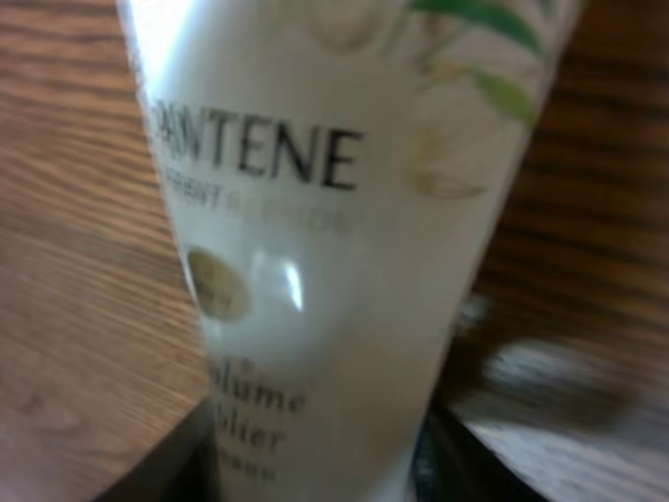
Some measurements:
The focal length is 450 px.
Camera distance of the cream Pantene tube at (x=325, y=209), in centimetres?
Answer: Somewhere near 5.7 cm.
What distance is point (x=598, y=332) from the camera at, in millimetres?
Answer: The depth is 78 mm.
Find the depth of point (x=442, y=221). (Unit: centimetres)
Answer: Depth: 6.3 cm.
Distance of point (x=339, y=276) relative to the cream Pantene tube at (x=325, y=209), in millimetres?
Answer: Best guess: 9 mm.
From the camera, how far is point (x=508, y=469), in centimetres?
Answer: About 6.3 cm from the camera.
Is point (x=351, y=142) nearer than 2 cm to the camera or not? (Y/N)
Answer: N.
